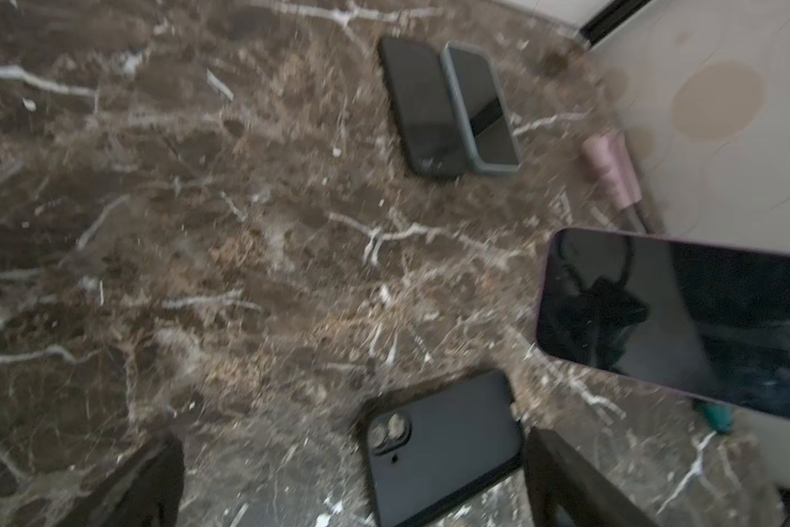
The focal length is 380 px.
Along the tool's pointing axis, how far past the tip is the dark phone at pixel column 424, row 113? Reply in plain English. 0.332 metres.
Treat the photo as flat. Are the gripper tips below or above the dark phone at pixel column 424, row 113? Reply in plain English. The gripper tips appear below the dark phone at pixel column 424, row 113 in the photo.
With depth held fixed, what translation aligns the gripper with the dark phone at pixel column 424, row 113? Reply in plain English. I'd say 0.076 metres right and 0.025 metres up.
